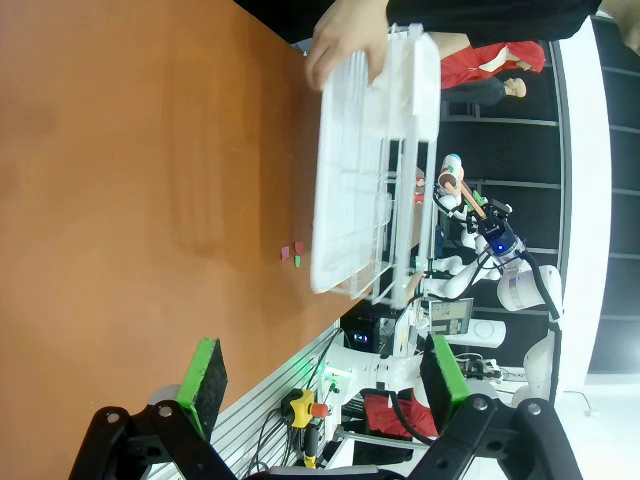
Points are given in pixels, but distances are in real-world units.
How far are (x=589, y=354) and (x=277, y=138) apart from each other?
4.07 metres

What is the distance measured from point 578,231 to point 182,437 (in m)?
3.90

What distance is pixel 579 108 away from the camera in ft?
9.24

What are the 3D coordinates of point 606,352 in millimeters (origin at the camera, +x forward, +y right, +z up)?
(3014, 3205, -1197)

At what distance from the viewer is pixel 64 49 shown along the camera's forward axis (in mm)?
222

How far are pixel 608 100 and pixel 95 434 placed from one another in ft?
14.36

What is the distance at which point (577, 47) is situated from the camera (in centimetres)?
268.6

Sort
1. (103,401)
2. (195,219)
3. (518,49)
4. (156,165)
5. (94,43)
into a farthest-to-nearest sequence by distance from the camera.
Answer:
1. (518,49)
2. (195,219)
3. (156,165)
4. (103,401)
5. (94,43)

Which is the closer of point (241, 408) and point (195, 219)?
point (195, 219)

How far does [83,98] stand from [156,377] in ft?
0.98

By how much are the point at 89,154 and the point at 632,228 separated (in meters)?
4.32

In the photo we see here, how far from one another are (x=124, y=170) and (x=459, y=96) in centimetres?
252.3

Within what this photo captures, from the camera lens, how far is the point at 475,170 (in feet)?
11.79

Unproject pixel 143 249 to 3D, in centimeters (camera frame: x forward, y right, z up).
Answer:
(34.4, -18.2, -0.4)

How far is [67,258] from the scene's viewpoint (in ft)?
0.85

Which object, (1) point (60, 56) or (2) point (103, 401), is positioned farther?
(2) point (103, 401)

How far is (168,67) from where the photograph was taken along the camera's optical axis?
344 millimetres

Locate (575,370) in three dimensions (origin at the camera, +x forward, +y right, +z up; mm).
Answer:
(3078, 2778, -1359)

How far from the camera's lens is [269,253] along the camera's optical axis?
23.16 inches

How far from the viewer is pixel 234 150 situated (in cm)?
47.8

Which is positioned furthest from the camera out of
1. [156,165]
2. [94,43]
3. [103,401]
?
[156,165]

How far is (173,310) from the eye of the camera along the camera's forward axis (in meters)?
0.39
